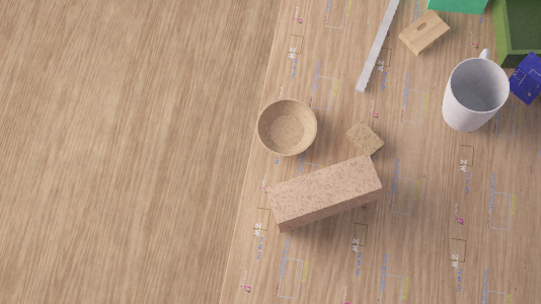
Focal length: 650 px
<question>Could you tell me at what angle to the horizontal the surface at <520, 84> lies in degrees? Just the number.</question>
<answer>90</answer>
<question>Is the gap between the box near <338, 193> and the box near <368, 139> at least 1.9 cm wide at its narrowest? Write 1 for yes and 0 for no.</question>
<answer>0</answer>
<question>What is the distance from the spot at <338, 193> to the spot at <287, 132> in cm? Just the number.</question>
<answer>16.0</answer>
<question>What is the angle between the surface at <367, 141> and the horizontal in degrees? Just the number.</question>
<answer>0</answer>
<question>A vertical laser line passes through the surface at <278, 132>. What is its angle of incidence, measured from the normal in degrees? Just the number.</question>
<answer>0</answer>
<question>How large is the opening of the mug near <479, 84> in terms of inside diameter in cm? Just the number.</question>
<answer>8.8</answer>
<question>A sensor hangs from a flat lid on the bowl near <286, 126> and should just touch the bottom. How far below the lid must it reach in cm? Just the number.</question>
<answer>2.3</answer>
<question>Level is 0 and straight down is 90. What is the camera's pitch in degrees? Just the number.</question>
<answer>72</answer>
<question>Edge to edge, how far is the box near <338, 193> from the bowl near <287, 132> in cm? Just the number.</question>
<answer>4.8</answer>
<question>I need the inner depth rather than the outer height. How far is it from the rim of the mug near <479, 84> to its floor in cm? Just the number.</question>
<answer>10.9</answer>
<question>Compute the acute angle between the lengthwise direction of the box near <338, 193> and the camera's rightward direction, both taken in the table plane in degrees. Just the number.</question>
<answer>18</answer>
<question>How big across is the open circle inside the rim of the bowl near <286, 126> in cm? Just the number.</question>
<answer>9.3</answer>
